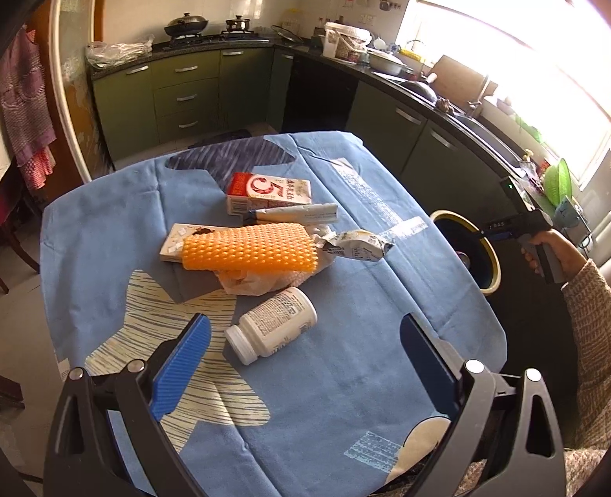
the flat white box @ (178,240) depth:
27.1 centimeters
lens-to-white pill bottle @ (274,325) distance:
20.9 centimeters
more remote of point (266,213) and the crumpled plastic bag @ (257,283):
point (266,213)
Euclidean distance the trash bin @ (489,264) to point (280,303):
54.8 centimeters
closer to camera (the trash bin @ (489,264) vs the blue tablecloth @ (111,236)):
the blue tablecloth
